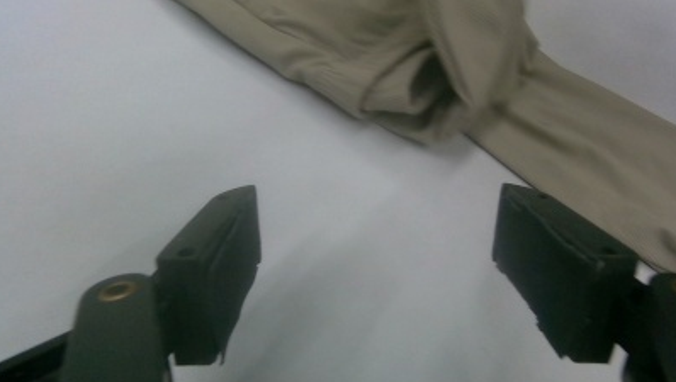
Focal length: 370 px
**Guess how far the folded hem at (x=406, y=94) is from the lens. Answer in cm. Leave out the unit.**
15.4

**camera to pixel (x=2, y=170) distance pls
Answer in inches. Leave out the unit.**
5.3

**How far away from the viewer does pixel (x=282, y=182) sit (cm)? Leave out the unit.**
14.9

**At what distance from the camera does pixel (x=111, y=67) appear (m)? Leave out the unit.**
0.173

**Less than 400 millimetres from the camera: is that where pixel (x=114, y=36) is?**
Yes.

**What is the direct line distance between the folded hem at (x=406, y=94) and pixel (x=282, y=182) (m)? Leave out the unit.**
0.063

